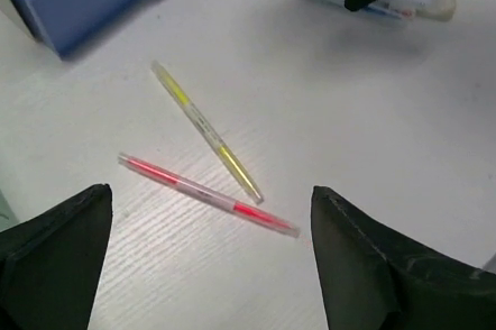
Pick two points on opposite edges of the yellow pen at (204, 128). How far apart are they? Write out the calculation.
Real size ≈ 15.6 cm
Opposite edges: (153, 61), (261, 201)
Apparent size = √((261 − 153)² + (201 − 61)²) = 177 px
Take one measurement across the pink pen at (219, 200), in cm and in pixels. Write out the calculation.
Real size ≈ 15.5 cm
Opposite edges: (119, 158), (298, 234)
Apparent size = √((298 − 119)² + (234 − 158)²) = 194 px
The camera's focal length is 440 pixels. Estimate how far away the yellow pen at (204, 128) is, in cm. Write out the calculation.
Distance from the camera = focal length × real size / apparent size = 440 × 15.6 / 177 = 38.8 cm
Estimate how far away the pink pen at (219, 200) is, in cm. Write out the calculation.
Distance from the camera = focal length × real size / apparent size = 440 × 15.5 / 194 = 35.2 cm
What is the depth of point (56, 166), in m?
0.354
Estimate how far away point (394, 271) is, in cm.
7.7
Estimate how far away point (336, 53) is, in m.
0.405
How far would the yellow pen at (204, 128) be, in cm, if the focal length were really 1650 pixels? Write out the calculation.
Distance from the camera = focal length × real size / apparent size = 1650 × 15.6 / 177 = 145.4 cm
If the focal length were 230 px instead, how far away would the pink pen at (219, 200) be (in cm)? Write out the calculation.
Distance from the camera = focal length × real size / apparent size = 230 × 15.5 / 194 = 18.4 cm
